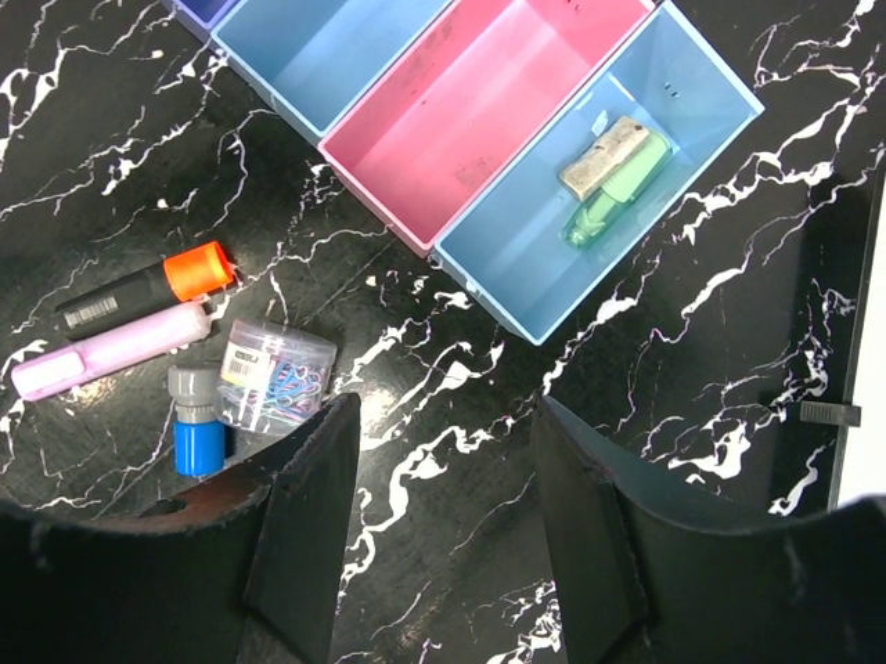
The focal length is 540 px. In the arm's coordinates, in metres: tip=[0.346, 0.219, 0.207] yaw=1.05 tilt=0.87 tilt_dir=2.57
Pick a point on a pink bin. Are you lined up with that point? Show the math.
Pink bin: pixel (496, 65)
Spot straight below the gripper: (428, 367)
Error right in the image: about 0.044 m
Error up in the image: about 0.187 m
Image right, in the arm's axes = (cos(yaw), sin(yaw)) = (cos(1.05), sin(1.05)) = (0.498, 0.867)
Image up, in the arm's axes = (-sin(yaw), cos(yaw)) = (-0.867, 0.498)
Move = error right * image right + error up * image up = 0.044 * (0.498, 0.867) + 0.187 * (-0.867, 0.498) = (-0.140, 0.131) m
New position = tip + move = (0.346, 0.219) + (-0.140, 0.131) = (0.206, 0.350) m
Length of the move = sqrt((-0.140)^2 + 0.131^2) = 0.192 m
Lined up (within 0.02 m)? 0.192 >= 0.02, so no
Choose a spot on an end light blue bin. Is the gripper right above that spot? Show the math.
End light blue bin: pixel (505, 252)
Spot straight below the gripper: (428, 367)
Error right in the image: about 0.049 m
Error up in the image: about 0.072 m
Image right, in the arm's axes = (cos(yaw), sin(yaw)) = (cos(1.05), sin(1.05)) = (0.498, 0.867)
Image up, in the arm's axes = (-sin(yaw), cos(yaw)) = (-0.867, 0.498)
Move = error right * image right + error up * image up = 0.049 * (0.498, 0.867) + 0.072 * (-0.867, 0.498) = (-0.038, 0.078) m
New position = tip + move = (0.346, 0.219) + (-0.038, 0.078) = (0.308, 0.297) m
Length of the move = sqrt((-0.038)^2 + 0.078^2) = 0.087 m
Lined up (within 0.02 m)? 0.087 >= 0.02, so no
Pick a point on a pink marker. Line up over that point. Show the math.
Pink marker: pixel (143, 339)
Spot straight below the gripper: (428, 367)
Error right in the image: about -0.170 m
Error up in the image: about 0.020 m
Image right, in the arm's axes = (cos(yaw), sin(yaw)) = (cos(1.05), sin(1.05)) = (0.498, 0.867)
Image up, in the arm's axes = (-sin(yaw), cos(yaw)) = (-0.867, 0.498)
Move = error right * image right + error up * image up = -0.170 * (0.498, 0.867) + 0.020 * (-0.867, 0.498) = (-0.102, -0.137) m
New position = tip + move = (0.346, 0.219) + (-0.102, -0.137) = (0.244, 0.082) m
Length of the move = sqrt((-0.102)^2 + (-0.137)^2) = 0.171 m
Lined up before the move (within 0.02 m)? 0.171 >= 0.02, so no
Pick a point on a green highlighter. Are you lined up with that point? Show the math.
Green highlighter: pixel (631, 179)
Spot straight below the gripper: (428, 367)
Error right in the image: about 0.124 m
Error up in the image: about 0.114 m
Image right, in the arm's axes = (cos(yaw), sin(yaw)) = (cos(1.05), sin(1.05)) = (0.498, 0.867)
Image up, in the arm's axes = (-sin(yaw), cos(yaw)) = (-0.867, 0.498)
Move = error right * image right + error up * image up = 0.124 * (0.498, 0.867) + 0.114 * (-0.867, 0.498) = (-0.037, 0.164) m
New position = tip + move = (0.346, 0.219) + (-0.037, 0.164) = (0.309, 0.383) m
Length of the move = sqrt((-0.037)^2 + 0.164^2) = 0.168 m
Lined up (within 0.02 m)? 0.168 >= 0.02, so no
